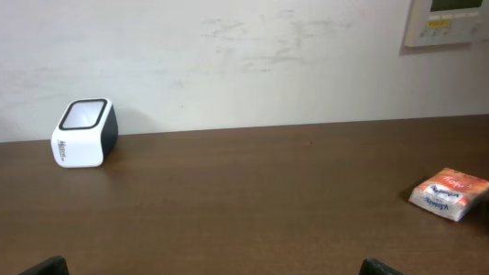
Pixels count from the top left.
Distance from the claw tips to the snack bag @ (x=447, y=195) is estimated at 36.9 cm.
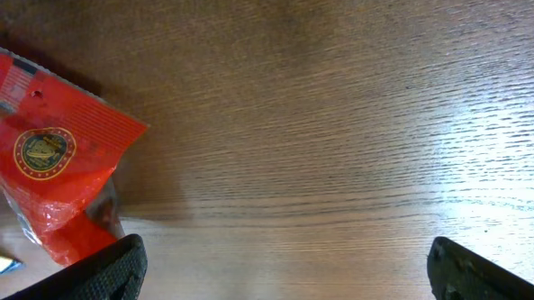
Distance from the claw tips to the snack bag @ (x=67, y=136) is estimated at 13.3 cm.
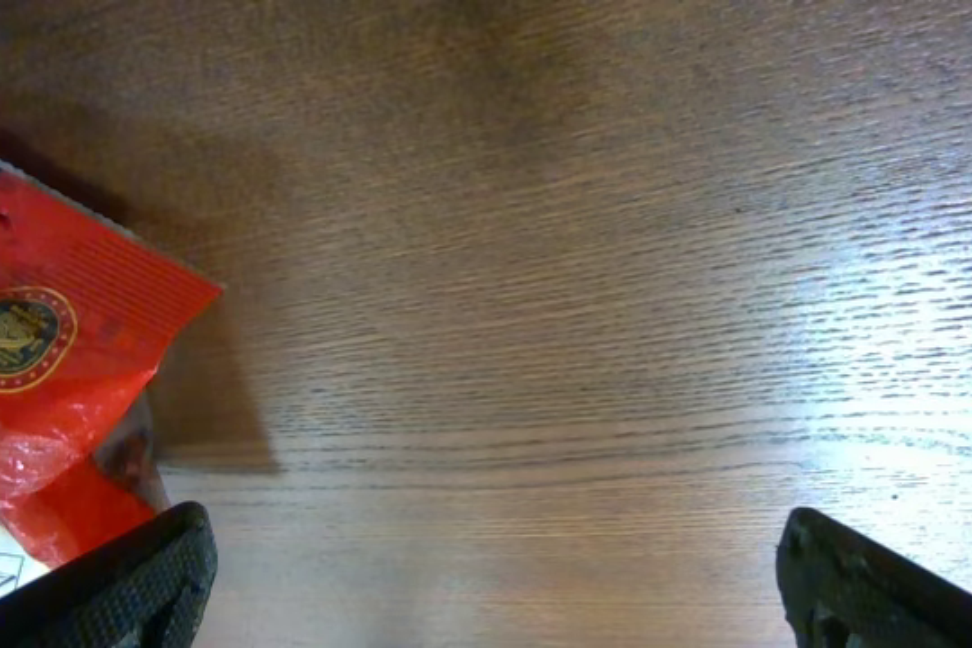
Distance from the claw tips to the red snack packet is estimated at 12.5 cm.
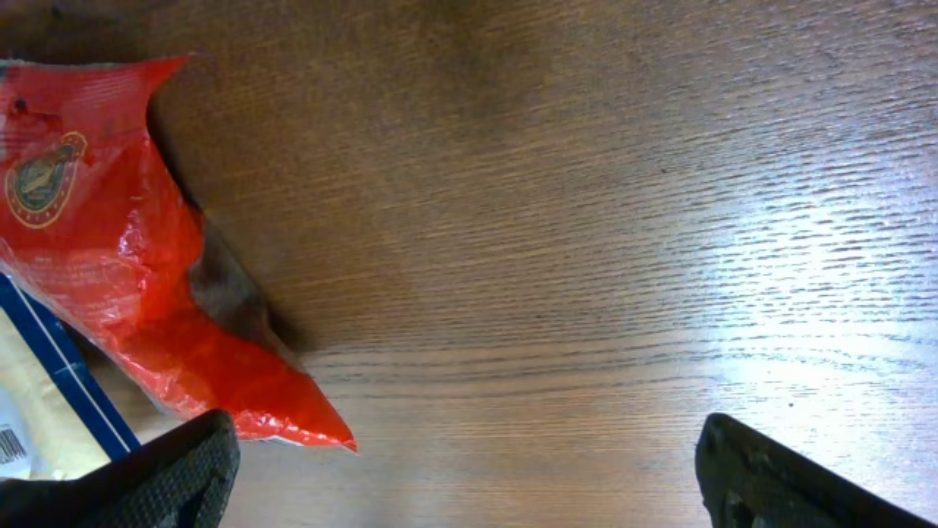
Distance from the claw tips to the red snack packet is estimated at 13.0 cm.
